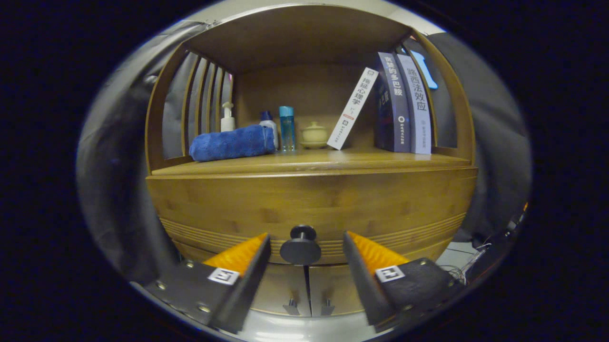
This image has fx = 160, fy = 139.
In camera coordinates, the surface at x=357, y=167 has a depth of 0.152 meters.
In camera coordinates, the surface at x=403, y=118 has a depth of 0.250 meters.
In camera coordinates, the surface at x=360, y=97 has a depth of 0.296 meters.
